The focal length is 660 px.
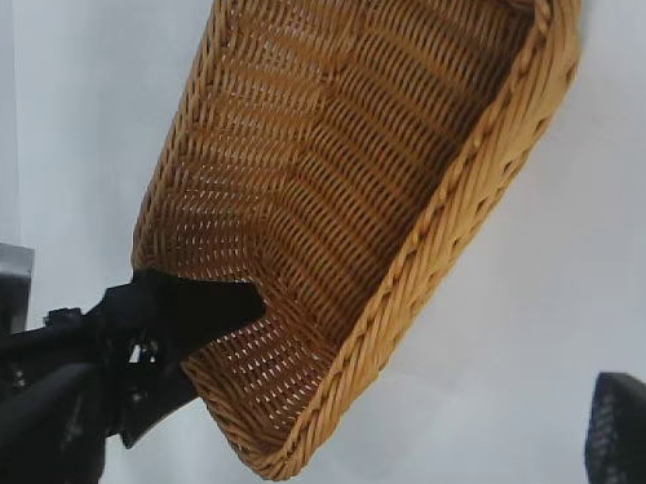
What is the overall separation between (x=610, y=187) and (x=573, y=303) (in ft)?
0.179

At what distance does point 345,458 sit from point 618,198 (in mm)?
228

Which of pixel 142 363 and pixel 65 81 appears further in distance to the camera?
pixel 65 81

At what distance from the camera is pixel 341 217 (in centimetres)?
39.4

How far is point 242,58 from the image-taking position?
0.367 m

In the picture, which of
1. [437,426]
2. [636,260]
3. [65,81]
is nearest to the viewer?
[636,260]

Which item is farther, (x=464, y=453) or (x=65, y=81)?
(x=65, y=81)

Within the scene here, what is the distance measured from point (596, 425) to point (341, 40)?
1.009 feet

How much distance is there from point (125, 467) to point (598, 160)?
19.71 inches

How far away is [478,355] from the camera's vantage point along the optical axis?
1.081 feet

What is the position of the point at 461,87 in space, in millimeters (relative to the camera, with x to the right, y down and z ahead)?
(71, -79, 330)

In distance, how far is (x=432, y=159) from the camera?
1.131 ft

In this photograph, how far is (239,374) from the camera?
0.375 metres

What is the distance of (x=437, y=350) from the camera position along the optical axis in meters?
0.347

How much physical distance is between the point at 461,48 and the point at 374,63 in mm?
58

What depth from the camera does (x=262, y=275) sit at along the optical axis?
434 millimetres

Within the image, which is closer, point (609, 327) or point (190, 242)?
point (609, 327)

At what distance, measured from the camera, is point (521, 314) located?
0.311 m

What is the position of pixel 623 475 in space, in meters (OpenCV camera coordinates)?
(0.049, 0.038, 0.105)

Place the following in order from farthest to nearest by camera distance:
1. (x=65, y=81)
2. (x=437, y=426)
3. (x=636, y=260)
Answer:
(x=65, y=81) → (x=437, y=426) → (x=636, y=260)

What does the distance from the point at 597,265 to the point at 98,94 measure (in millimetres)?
464

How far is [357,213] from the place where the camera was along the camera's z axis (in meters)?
0.385

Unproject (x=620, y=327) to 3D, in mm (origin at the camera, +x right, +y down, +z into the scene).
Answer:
(129, 37, 278)
